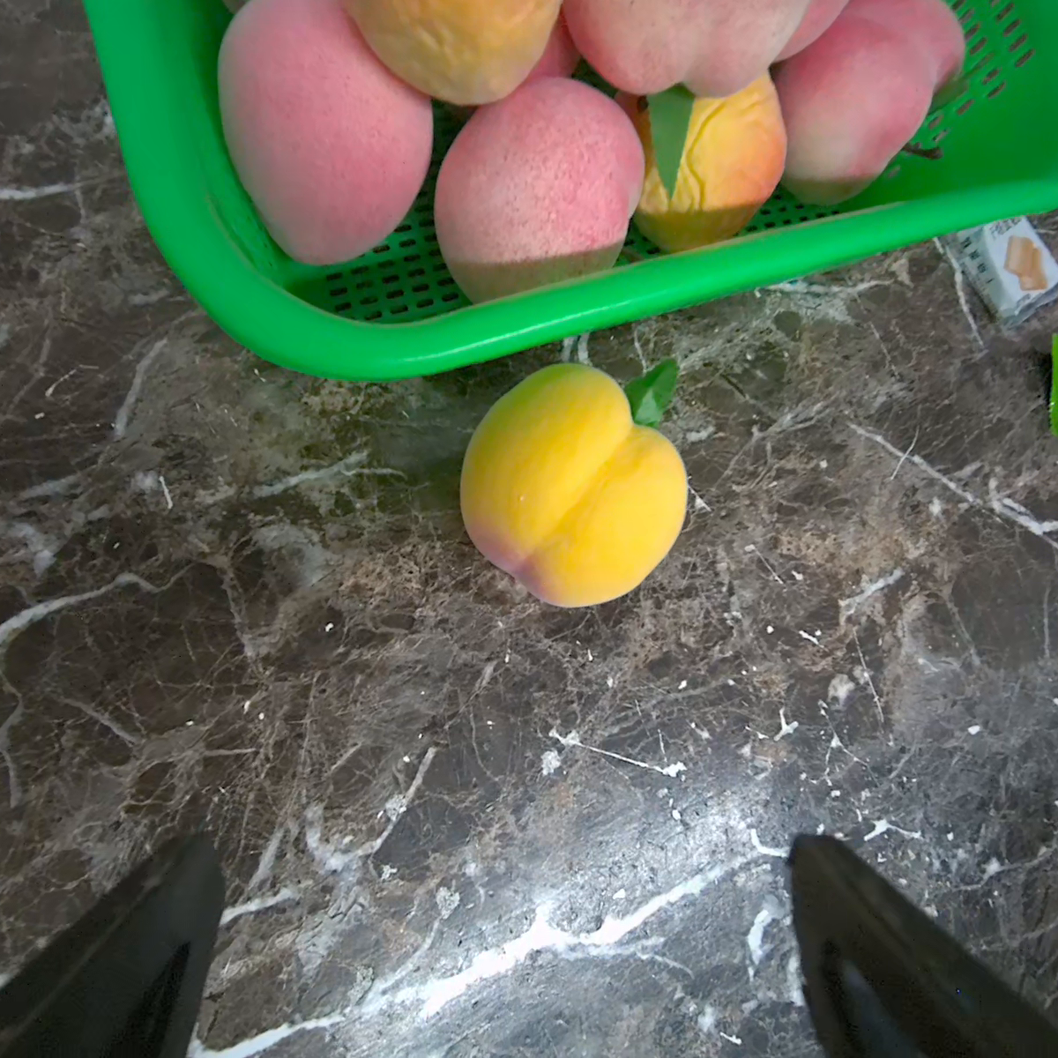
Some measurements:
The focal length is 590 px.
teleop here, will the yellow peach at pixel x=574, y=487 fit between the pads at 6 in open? Yes
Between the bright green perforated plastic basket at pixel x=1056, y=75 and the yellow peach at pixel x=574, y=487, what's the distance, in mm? Roughly 266 mm in a straight line.
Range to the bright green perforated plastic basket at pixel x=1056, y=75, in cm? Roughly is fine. About 24 cm.
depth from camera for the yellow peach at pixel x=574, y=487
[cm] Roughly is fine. Looks like 19 cm.
